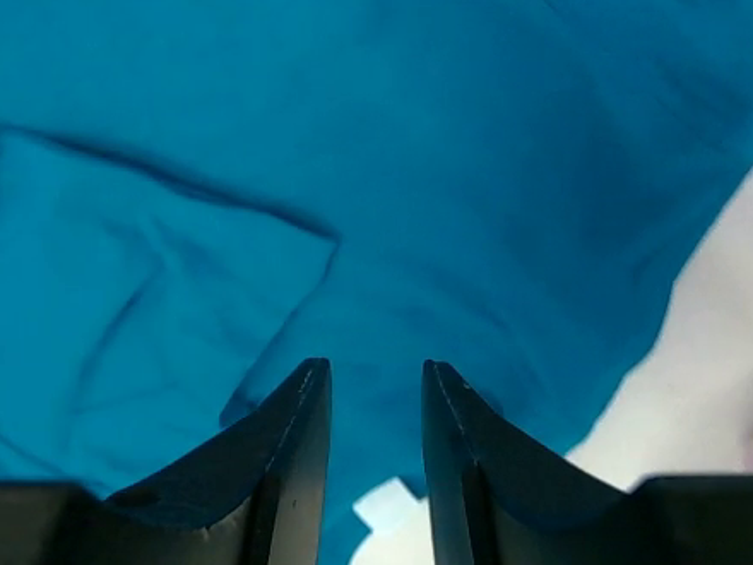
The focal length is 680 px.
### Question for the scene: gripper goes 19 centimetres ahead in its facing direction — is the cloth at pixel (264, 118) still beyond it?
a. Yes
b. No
b. No

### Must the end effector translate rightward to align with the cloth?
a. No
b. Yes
a. No

